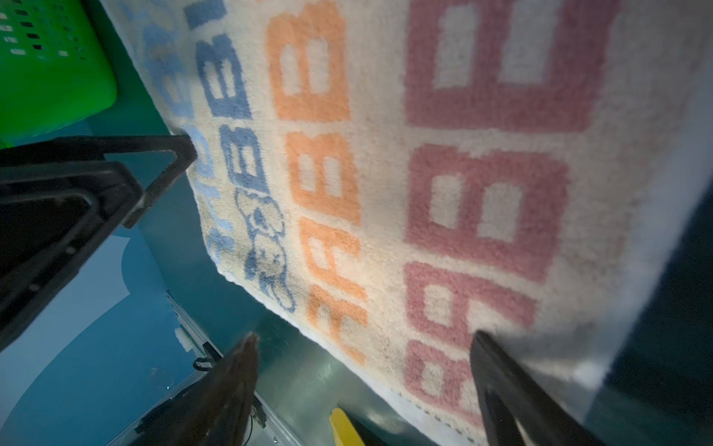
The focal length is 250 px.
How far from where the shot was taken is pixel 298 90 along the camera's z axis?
100mm

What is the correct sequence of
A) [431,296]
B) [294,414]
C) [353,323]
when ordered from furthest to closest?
[294,414] → [353,323] → [431,296]

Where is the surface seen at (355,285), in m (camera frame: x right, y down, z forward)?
(-0.001, 0.036, 0.124)

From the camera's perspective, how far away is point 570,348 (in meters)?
0.077

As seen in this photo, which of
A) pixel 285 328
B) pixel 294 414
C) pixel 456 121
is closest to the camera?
pixel 456 121

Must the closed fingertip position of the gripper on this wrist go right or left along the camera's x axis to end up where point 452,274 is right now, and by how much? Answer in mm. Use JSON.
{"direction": "right", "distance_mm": 35}

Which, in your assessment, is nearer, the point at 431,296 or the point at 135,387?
the point at 431,296

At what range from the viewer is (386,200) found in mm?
95

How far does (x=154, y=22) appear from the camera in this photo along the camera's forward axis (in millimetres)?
148

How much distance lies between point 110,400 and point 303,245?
34.06 inches

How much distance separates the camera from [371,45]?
78mm

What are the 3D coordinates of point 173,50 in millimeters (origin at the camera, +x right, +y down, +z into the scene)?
(-109, -86, 147)

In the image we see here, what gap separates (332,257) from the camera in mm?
128

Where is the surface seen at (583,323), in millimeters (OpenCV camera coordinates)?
(65, 31, 72)

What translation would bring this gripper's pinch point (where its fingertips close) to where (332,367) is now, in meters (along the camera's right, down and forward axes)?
(-0.019, 0.066, 0.101)

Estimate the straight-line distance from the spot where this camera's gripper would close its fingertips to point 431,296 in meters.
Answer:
0.035

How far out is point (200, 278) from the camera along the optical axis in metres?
0.352

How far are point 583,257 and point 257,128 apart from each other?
13.3cm

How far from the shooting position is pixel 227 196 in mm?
173

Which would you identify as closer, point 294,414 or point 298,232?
point 298,232

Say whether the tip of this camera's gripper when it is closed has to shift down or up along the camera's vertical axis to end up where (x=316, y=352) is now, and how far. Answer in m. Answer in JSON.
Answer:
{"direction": "down", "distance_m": 0.059}

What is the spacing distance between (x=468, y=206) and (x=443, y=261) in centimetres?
2.2

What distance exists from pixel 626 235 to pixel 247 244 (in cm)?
19.1

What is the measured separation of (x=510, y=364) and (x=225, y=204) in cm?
18.0

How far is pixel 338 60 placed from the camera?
0.085m

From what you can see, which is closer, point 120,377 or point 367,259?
point 367,259

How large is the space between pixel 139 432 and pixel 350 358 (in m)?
0.492
